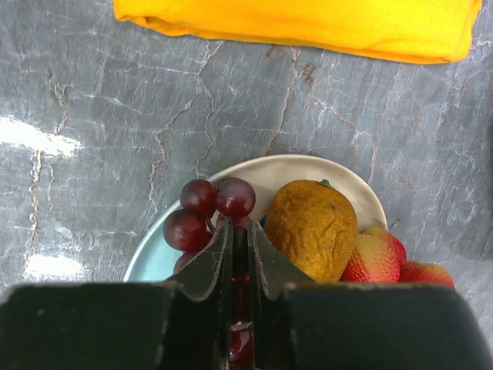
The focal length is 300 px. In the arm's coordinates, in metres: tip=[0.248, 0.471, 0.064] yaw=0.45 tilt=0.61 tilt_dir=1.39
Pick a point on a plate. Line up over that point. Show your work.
Plate: pixel (308, 165)
Going straight down, the gripper lands at: (241, 227)
Offset right in the image ≈ 0.061 m
Offset up in the image ≈ 0.014 m
Image right, in the arm's axes = (cos(yaw), sin(yaw)) = (cos(0.45), sin(0.45)) = (0.900, 0.435)
Image up, in the arm's axes = (-sin(yaw), cos(yaw)) = (-0.435, 0.900)
Move = offset right × image right + offset up × image up = 0.061 × (0.900, 0.435) + 0.014 × (-0.435, 0.900) = (0.049, 0.039) m
Target = tip + move = (0.248, 0.471) + (0.049, 0.039) = (0.297, 0.510) m
Distance to move = √(0.049² + 0.039²) = 0.063 m
Lined up before the move (within 0.02 m)? 0.063 ≥ 0.02, so no
